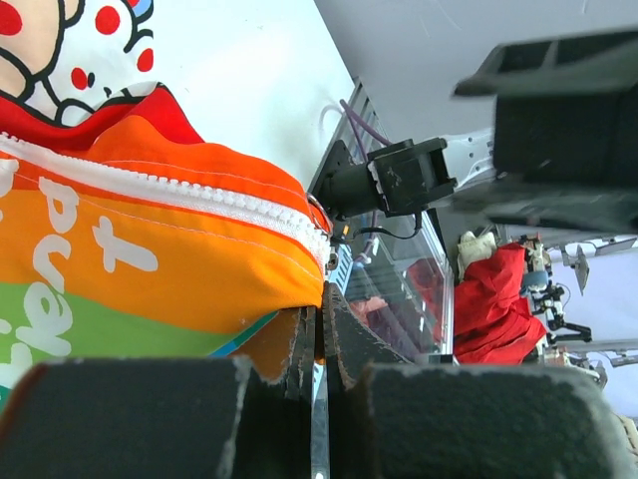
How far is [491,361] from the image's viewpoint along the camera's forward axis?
3.451ft

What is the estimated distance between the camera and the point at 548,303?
2.62 metres

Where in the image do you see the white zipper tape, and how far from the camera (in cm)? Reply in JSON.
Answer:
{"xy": [180, 195], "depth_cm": 11.6}

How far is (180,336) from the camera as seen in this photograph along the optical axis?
12.1cm

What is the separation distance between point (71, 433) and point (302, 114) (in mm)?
503

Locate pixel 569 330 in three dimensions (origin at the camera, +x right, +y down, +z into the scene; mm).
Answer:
(1615, 563, 2496)

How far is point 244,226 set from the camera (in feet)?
0.37

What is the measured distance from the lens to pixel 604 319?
242.5cm

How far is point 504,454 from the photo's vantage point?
0.094ft

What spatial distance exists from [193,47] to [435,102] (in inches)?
19.00

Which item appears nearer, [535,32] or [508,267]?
[535,32]

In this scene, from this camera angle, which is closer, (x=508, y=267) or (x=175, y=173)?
(x=175, y=173)

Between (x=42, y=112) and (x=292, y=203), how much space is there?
0.653 feet

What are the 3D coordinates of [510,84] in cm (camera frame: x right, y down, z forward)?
(6.7, -5.6, 13.5)

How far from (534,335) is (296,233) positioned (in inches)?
46.14

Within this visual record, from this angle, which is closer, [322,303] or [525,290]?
[322,303]

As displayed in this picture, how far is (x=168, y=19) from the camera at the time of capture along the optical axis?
33.1cm

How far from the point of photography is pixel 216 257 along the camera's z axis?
0.368 feet
